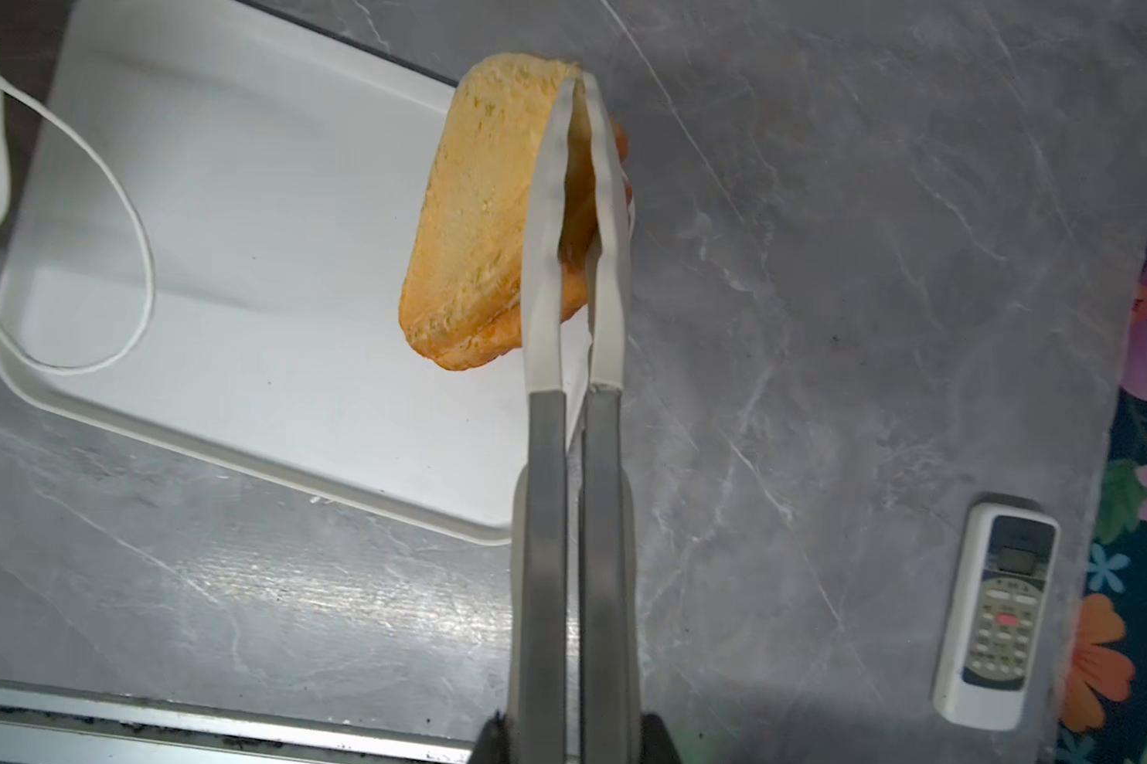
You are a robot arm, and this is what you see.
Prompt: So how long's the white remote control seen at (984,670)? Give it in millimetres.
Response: 133 millimetres.

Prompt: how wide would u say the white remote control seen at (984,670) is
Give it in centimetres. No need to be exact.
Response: 6 centimetres.

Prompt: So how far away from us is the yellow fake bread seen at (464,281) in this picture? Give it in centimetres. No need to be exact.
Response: 16 centimetres.

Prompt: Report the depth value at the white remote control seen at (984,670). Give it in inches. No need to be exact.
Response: 13 inches.

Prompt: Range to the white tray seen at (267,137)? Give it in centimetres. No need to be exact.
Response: 29 centimetres.

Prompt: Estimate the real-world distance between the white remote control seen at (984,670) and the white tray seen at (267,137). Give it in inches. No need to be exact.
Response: 20 inches.

